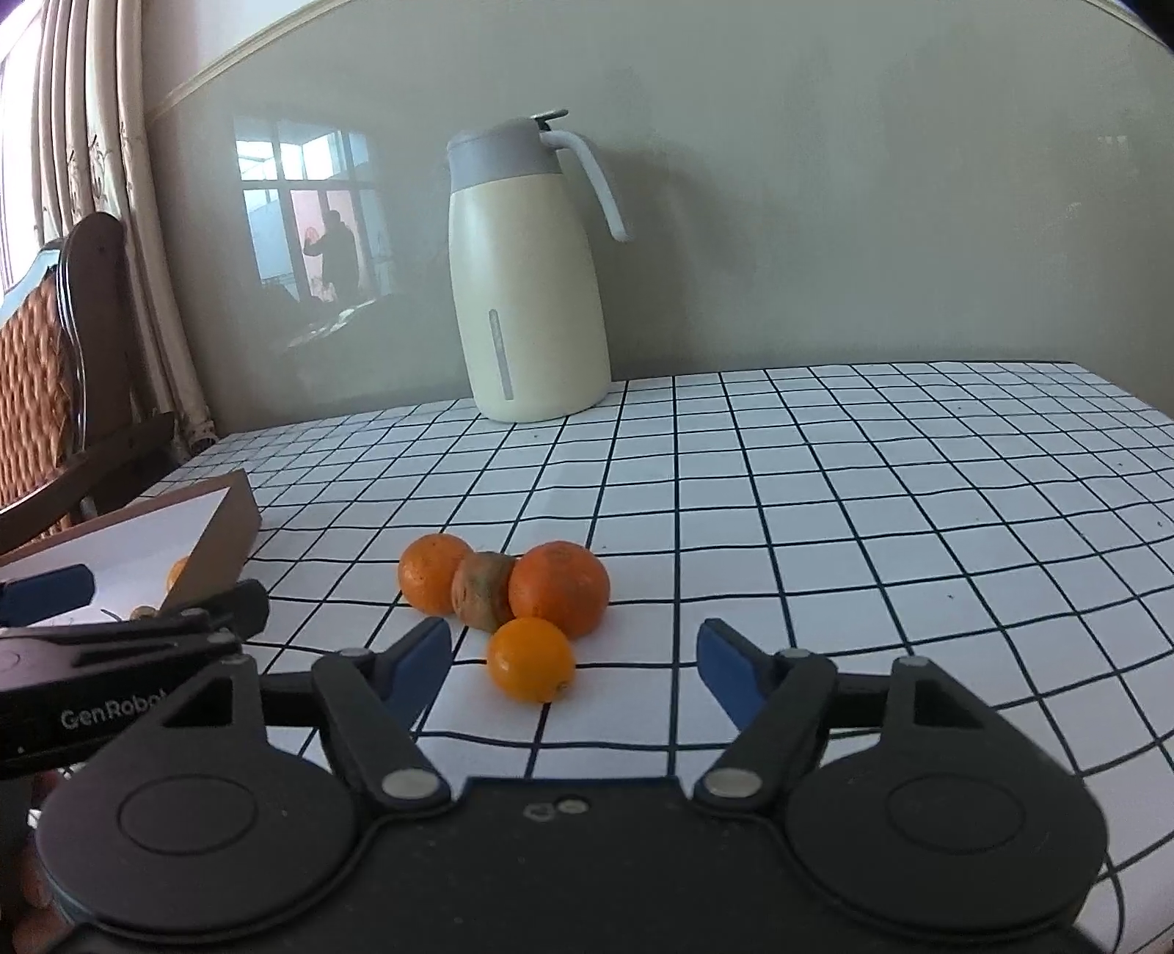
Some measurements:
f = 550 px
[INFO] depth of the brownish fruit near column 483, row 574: 23cm
